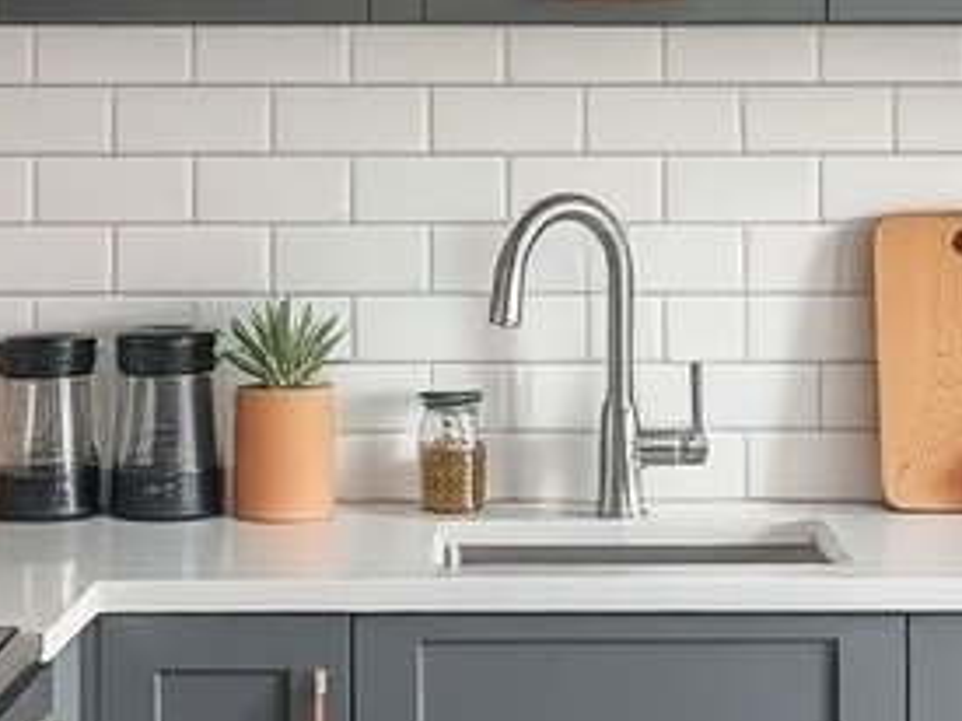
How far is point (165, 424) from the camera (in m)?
4.137
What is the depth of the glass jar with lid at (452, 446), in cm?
421.1
